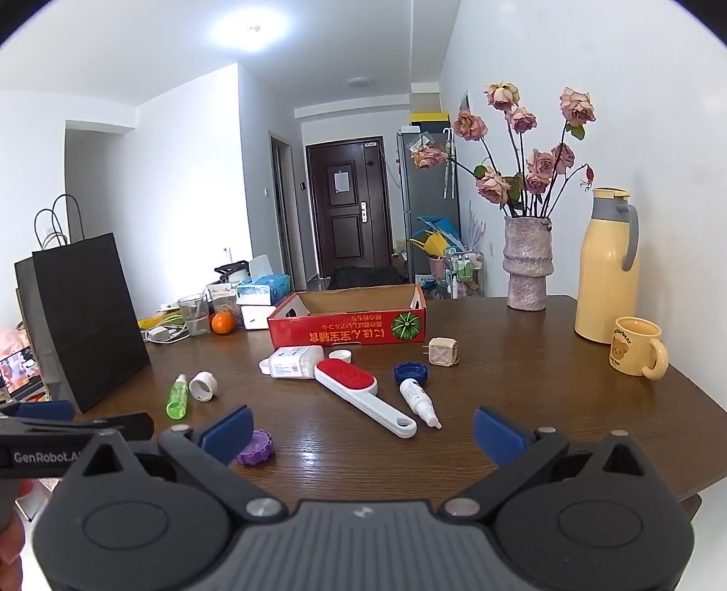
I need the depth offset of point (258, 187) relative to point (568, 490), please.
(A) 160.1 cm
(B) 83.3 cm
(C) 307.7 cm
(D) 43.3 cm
C
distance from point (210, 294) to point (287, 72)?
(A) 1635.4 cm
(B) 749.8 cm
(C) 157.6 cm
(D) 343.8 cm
D
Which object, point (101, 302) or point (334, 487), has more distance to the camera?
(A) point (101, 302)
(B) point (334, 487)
A
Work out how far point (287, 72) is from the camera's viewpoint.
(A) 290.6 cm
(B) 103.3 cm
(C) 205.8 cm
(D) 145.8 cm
A
